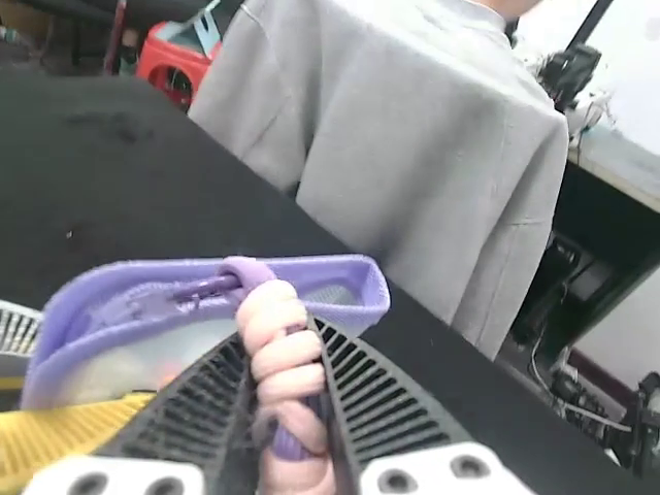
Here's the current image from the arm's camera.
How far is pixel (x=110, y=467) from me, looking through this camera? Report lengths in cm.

Pixel (x=110, y=467) sits about 7.3cm away.

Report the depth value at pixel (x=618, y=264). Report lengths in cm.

Roughly 160.8cm from the viewpoint.

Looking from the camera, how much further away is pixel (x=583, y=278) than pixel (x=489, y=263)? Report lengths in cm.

It's 115.9cm deeper.

